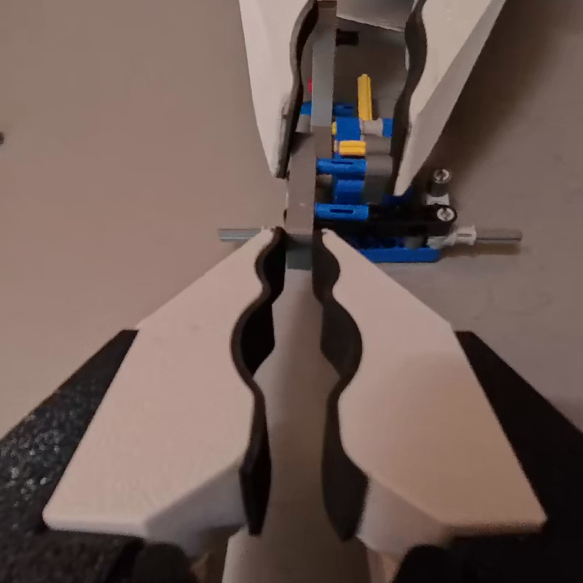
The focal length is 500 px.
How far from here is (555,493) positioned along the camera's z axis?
0.067 m

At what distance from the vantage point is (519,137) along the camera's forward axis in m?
0.199

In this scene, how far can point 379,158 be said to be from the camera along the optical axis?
0.503ft

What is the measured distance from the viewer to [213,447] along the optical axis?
0.074 meters

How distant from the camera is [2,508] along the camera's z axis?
0.217 ft

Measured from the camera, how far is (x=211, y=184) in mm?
199

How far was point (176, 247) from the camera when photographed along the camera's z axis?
19.0 cm
